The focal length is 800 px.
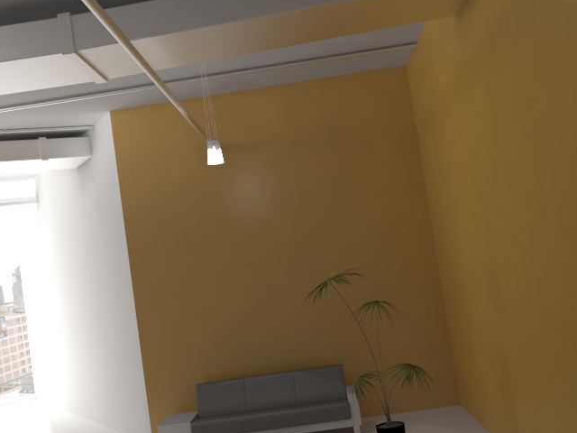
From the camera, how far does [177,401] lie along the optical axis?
10.5 meters

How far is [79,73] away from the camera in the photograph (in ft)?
23.0

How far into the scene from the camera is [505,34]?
579cm

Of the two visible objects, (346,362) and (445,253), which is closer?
(445,253)

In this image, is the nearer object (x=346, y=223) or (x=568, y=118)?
(x=568, y=118)

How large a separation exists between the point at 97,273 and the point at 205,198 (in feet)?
8.35

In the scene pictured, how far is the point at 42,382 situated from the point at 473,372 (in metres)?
10.8

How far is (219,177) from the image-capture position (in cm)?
1067

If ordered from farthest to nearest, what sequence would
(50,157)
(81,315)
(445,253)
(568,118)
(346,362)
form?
(81,315), (50,157), (346,362), (445,253), (568,118)

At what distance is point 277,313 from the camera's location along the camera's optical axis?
10.5m

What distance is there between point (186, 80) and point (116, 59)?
286 centimetres

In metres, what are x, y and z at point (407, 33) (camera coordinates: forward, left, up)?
(9.15, -1.35, 2.08)

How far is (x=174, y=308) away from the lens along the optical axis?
10.6 metres

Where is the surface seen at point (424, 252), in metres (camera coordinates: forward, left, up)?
(10.52, -1.77, -0.47)

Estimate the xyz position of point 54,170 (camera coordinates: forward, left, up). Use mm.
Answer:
(13991, 4128, 803)

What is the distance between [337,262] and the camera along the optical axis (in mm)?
10549

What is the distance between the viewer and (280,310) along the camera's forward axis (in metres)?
10.5

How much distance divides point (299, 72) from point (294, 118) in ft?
2.33

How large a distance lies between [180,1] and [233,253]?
15.7 ft

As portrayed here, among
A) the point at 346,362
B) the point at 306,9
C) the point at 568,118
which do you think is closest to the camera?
the point at 568,118

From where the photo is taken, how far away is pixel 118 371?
38.0 ft

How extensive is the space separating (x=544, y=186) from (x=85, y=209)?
854 centimetres

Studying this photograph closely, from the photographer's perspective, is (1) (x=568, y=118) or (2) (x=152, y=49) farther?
(2) (x=152, y=49)
